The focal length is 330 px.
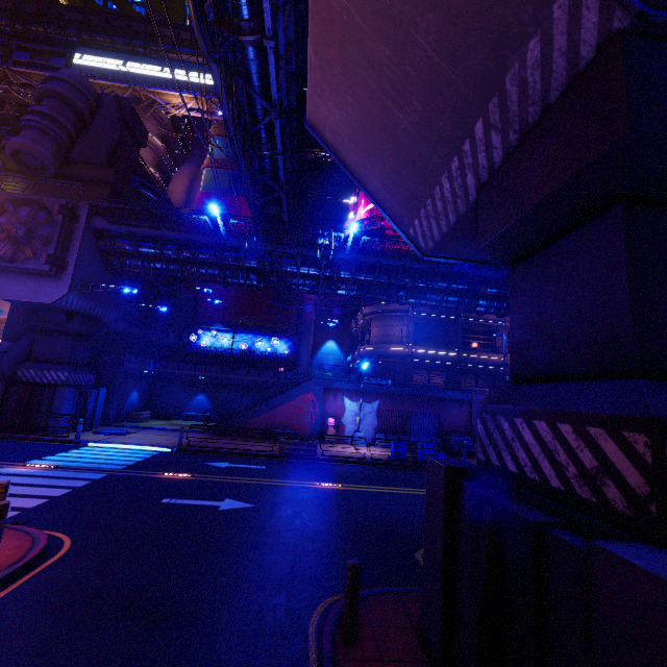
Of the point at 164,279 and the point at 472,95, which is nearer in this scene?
the point at 472,95

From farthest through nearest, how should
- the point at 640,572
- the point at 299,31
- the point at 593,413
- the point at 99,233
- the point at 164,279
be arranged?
the point at 164,279 → the point at 99,233 → the point at 299,31 → the point at 593,413 → the point at 640,572

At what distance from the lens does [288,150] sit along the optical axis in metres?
17.7

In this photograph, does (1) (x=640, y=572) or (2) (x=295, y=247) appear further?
(2) (x=295, y=247)

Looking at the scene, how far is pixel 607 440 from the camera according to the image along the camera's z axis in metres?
3.02

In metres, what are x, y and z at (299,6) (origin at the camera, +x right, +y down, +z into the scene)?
(-1.35, -13.07, 13.34)

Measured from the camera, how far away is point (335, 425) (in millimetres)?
25531

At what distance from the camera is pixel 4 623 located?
502 cm

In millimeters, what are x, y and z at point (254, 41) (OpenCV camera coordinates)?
(-2444, -9081, 10359)

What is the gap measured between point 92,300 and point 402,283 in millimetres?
19638

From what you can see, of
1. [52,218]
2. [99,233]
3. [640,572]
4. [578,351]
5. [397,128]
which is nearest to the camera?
[640,572]

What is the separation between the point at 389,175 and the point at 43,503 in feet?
42.9

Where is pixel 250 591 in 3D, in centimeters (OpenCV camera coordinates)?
(-158, 491, 634)

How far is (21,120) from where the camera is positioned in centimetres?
2203

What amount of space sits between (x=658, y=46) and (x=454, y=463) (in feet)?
18.0

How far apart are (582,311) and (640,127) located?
1.86 metres

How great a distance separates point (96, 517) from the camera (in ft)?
29.6

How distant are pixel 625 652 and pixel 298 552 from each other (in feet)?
23.7

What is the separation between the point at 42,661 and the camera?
4434 mm

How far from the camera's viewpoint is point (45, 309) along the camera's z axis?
20.1 meters

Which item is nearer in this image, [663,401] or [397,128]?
[663,401]

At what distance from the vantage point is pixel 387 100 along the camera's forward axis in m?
6.34

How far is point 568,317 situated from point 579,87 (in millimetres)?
2623
